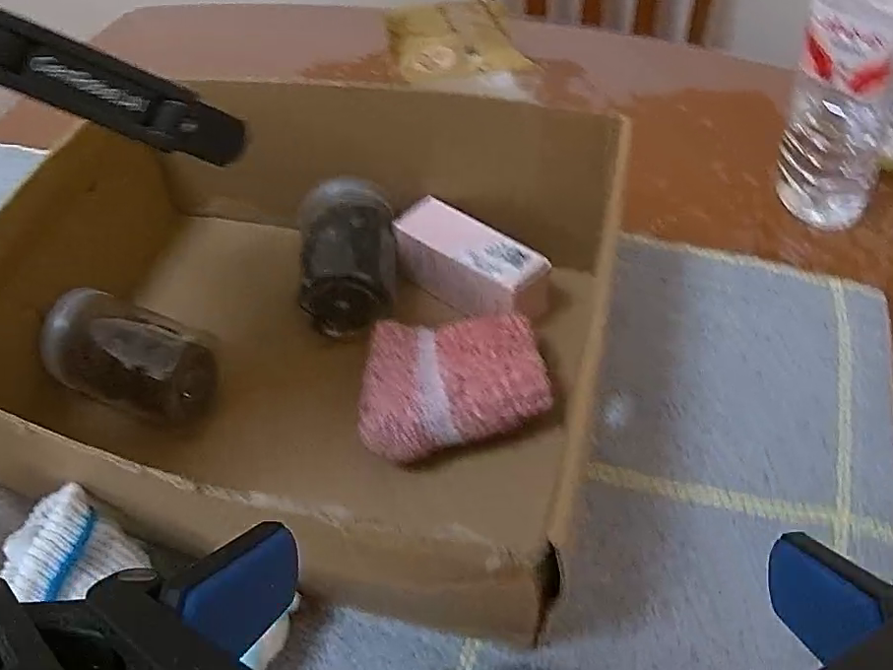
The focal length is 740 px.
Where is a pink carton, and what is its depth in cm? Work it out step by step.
Pixel: (478, 266)
Edge pixels: (394, 225), (545, 307)
Size in pixels = sqrt((545 - 394)^2 + (307 - 225)^2) = 172 px
Actual size ≈ 8.7 cm
Depth = focal length * actual size / size in pixels = 740 * 8.7 / 172 = 37.4 cm
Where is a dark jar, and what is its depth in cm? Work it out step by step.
Pixel: (347, 256)
Edge pixels: (301, 258), (397, 256)
Size in pixels = sqrt((397 - 301)^2 + (258 - 256)^2) = 96 px
Actual size ≈ 4.8 cm
Depth = focal length * actual size / size in pixels = 740 * 4.8 / 96 = 37.0 cm
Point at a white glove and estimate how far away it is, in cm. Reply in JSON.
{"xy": [59, 537], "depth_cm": 20.9}
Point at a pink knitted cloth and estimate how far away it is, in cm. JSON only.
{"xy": [453, 384], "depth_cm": 30.6}
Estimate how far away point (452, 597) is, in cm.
22.4
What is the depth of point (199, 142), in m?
0.209
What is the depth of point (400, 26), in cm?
47.3
